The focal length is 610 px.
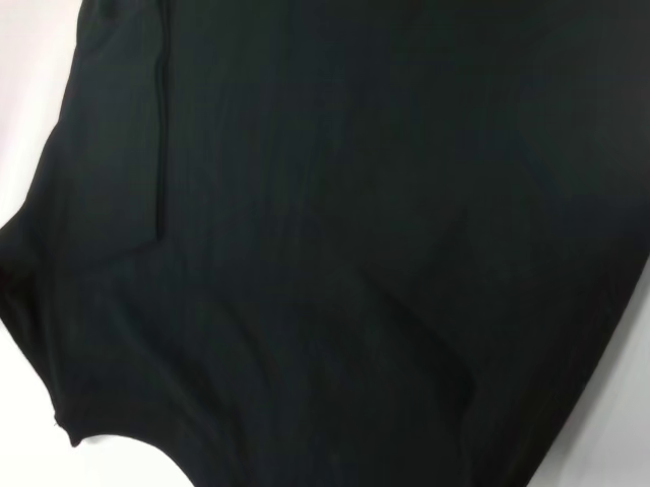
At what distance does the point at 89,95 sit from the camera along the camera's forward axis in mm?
458

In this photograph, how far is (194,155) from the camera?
0.363 m

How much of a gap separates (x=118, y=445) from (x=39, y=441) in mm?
99

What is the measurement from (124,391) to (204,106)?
0.592ft

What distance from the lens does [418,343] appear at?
9.70 inches

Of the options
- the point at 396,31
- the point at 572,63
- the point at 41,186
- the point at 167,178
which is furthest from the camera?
the point at 41,186

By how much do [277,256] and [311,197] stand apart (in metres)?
0.035

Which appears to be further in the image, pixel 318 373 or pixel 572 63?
pixel 318 373

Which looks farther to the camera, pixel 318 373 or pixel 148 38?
pixel 148 38

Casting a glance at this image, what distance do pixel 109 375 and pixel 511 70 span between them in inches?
11.90

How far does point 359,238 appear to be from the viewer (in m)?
0.275

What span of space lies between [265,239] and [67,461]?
218 mm

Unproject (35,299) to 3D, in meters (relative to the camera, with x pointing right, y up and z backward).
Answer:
(-0.222, -0.041, -0.466)

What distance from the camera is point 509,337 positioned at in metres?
0.223

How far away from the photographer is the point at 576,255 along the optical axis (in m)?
0.212

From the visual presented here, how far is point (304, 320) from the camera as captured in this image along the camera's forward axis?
0.290 m

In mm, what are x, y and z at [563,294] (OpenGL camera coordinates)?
(80, -17, -213)

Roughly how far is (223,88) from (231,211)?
0.244ft

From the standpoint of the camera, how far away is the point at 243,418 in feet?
1.011

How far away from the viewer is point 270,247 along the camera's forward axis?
31.2 centimetres

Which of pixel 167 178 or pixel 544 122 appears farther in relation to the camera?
pixel 167 178

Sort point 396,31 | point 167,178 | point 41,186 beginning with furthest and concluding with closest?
point 41,186 → point 167,178 → point 396,31

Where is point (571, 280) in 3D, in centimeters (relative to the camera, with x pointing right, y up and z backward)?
(8.2, -1.2, -21.2)
